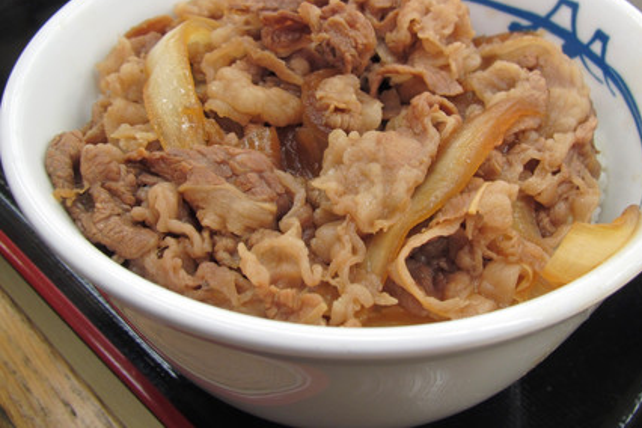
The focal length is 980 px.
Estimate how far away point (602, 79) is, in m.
0.252
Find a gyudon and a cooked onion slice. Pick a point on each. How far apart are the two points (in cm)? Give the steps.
Gyudon: pixel (339, 157), depth ~ 21.0 cm
Cooked onion slice: pixel (448, 175), depth ~ 20.8 cm
Gap in the image plane ~ 2.3 cm
Depth gap = 21.0 - 20.8 = 0.2 cm
Distance = sqrt(gap in the image plane**2 + depth gap**2) = sqrt(2.3**2 + 0.2**2) = 2.3 cm
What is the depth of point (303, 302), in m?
0.192
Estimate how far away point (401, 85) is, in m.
0.233
